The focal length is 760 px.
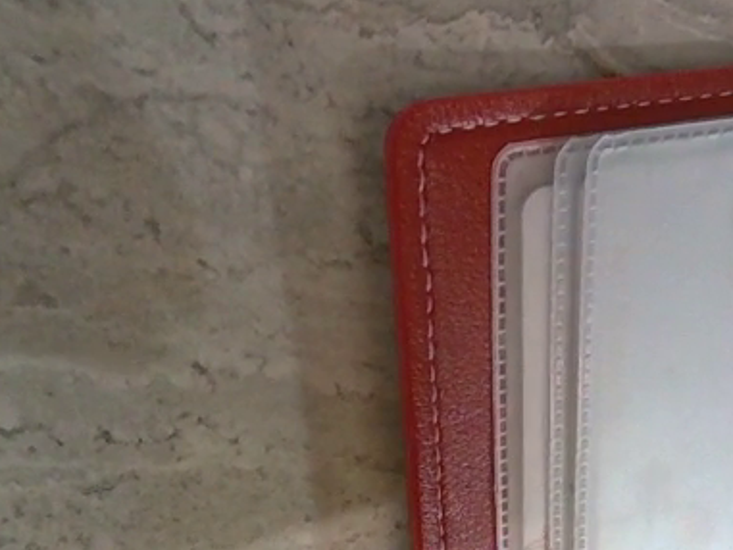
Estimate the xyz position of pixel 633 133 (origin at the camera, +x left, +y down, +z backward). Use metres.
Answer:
(-0.032, -0.017, -0.091)

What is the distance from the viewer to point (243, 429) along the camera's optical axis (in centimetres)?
9.7

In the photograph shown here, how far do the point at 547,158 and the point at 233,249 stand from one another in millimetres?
39

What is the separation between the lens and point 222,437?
9.6 cm

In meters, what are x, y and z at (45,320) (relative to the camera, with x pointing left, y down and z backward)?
(0.036, 0.005, -0.086)

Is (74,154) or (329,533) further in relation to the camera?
(329,533)

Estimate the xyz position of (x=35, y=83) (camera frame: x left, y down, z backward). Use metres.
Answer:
(0.033, -0.019, -0.079)

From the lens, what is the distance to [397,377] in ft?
0.33

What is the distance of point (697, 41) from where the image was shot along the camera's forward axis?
96mm

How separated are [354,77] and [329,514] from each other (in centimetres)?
5.8

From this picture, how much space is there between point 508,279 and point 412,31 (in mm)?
31

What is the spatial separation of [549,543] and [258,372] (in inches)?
1.95

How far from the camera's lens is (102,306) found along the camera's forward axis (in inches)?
3.45

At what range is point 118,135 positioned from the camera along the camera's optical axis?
83 millimetres

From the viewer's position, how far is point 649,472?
0.348 feet

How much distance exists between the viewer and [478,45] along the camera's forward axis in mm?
89

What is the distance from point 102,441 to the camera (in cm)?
9.2

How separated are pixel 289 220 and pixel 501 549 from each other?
56 mm

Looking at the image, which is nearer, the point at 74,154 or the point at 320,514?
the point at 74,154

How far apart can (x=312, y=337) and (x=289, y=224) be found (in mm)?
15
